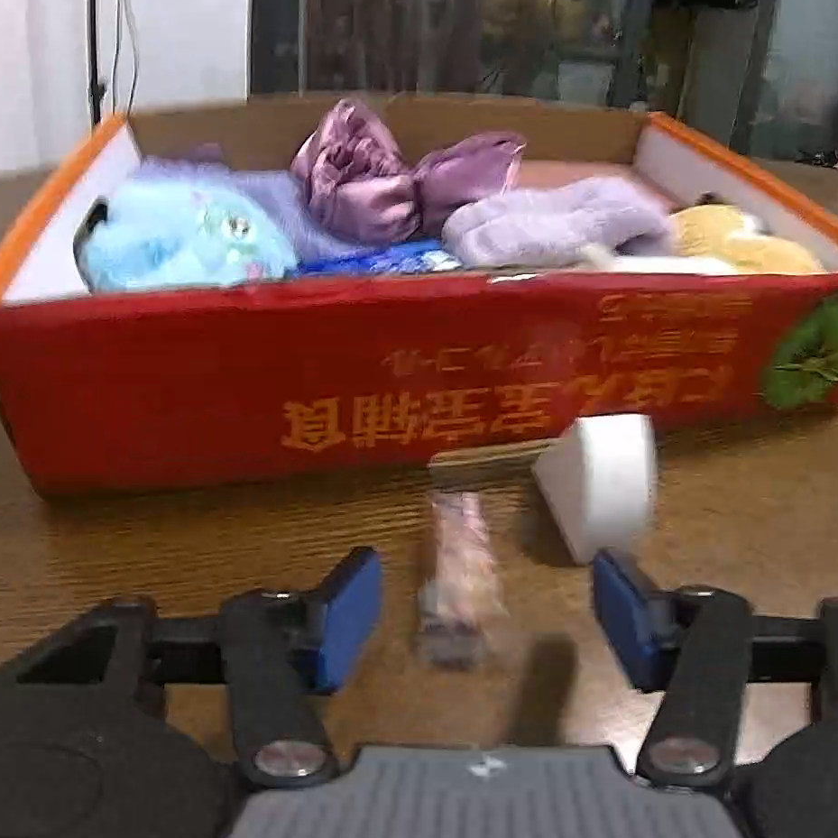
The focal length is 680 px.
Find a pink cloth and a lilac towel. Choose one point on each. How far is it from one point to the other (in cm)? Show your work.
Pink cloth: pixel (364, 195), depth ≈ 30.0 cm
Lilac towel: pixel (525, 227), depth ≈ 28.8 cm
Offset across the image ≈ 7.6 cm
Depth offset = 30.0 − 28.8 = 1.2 cm
Total distance = √(offset across the image² + depth offset²) = √(7.6² + 1.2²) = 7.7 cm
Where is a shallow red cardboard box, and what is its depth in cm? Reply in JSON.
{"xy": [304, 374], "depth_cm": 18.1}
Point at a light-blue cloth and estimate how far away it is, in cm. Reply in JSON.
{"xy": [164, 232], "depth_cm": 23.5}
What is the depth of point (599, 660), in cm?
16.9
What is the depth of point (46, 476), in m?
0.172
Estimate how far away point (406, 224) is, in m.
0.321
